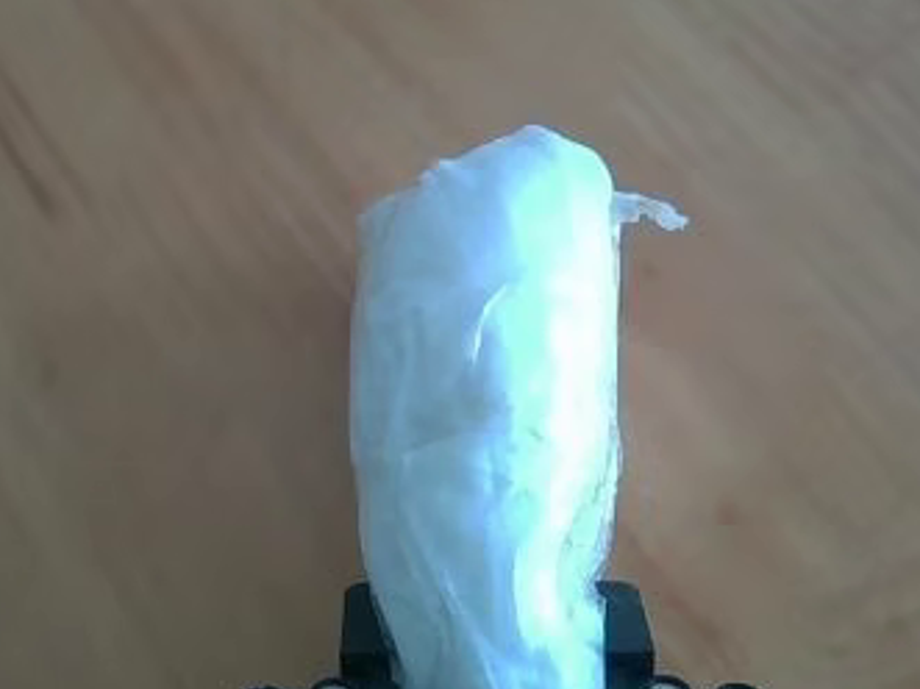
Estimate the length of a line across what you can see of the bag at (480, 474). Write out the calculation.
Actual span ≈ 4.1 cm
Edge pixels: (354, 464), (617, 485)
Span in the image = √((617 − 354)² + (485 − 464)²) = 264 px
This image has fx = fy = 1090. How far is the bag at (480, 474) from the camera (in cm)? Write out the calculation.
Depth = focal length × actual span ÷ span in the image = 1090 × 4.1 ÷ 264 = 16.9 cm
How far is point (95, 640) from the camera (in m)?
0.199
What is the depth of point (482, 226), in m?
0.179
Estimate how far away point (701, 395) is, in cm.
21.3
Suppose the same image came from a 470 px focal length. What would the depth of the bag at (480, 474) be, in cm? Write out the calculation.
Depth = focal length × actual span ÷ span in the image = 470 × 4.1 ÷ 264 = 7.3 cm
